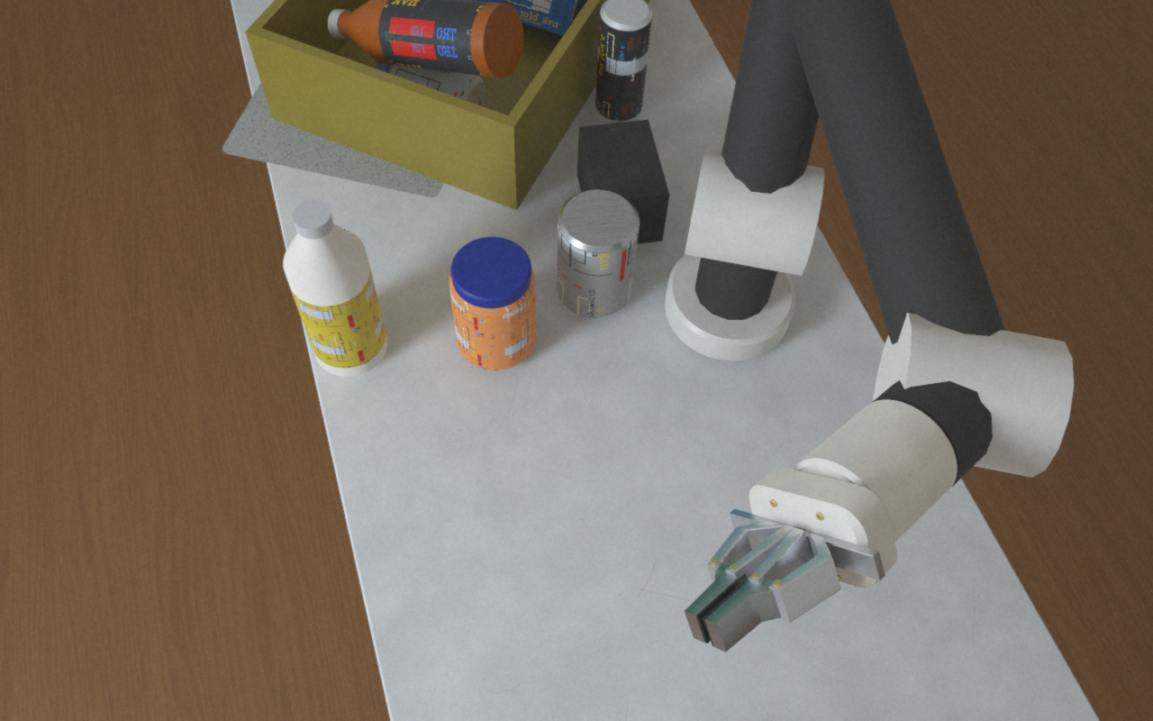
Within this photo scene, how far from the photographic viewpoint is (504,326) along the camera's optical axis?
895 millimetres

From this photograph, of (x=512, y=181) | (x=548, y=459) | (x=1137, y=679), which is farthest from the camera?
(x=1137, y=679)

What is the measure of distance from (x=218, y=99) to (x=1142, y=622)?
6.646ft

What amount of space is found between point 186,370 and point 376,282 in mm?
974

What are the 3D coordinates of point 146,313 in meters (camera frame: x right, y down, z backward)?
(-0.803, -0.088, -1.902)

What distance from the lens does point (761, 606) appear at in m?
0.551

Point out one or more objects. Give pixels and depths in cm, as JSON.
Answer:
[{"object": "can", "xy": [596, 252], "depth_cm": 90.4}]

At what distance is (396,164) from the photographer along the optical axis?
1091mm

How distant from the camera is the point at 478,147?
1008 millimetres

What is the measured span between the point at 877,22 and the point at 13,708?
1.529 meters

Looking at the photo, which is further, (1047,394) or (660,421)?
(660,421)

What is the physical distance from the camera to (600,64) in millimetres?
1079

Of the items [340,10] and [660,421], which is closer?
[660,421]

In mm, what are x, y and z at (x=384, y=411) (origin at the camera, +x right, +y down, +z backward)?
(-176, 47, -935)

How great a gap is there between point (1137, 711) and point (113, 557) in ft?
5.339

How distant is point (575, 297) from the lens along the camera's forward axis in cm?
97.2

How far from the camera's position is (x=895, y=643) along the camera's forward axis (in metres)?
0.834

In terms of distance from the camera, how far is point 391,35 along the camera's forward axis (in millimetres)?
1011
